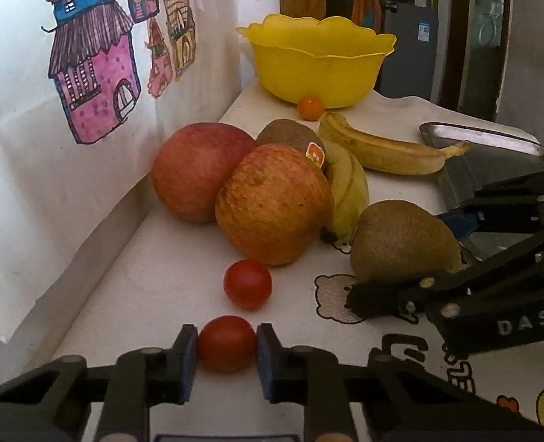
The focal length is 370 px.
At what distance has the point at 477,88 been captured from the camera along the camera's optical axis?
6.804 feet

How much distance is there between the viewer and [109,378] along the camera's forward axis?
8.4 centimetres

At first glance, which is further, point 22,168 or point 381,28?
point 381,28

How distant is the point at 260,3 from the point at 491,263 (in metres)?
0.569

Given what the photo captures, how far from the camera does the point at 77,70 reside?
155 mm

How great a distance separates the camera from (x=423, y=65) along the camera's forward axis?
178.8 cm

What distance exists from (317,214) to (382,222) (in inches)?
1.38

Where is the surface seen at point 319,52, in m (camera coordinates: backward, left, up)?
(-0.554, -0.083, 0.274)

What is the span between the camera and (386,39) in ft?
1.570

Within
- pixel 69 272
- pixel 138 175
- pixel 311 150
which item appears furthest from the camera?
pixel 311 150

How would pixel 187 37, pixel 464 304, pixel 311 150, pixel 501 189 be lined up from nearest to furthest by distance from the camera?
pixel 464 304
pixel 501 189
pixel 311 150
pixel 187 37

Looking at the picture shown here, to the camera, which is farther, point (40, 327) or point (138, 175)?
point (138, 175)

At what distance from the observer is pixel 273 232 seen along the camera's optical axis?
0.190m

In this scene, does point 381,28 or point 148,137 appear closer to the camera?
point 148,137

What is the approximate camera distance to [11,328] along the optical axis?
102mm

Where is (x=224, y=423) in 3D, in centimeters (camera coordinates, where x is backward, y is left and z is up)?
(-13.3, 1.8, -8.2)

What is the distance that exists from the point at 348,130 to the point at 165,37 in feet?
0.615

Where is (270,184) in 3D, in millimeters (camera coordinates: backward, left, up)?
(-187, 1, 18)

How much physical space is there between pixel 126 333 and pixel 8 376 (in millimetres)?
64

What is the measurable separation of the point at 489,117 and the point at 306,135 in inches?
70.07

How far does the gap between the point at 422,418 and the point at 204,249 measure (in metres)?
0.181

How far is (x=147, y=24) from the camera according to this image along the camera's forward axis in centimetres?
21.1

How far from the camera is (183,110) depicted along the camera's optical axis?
12.10 inches
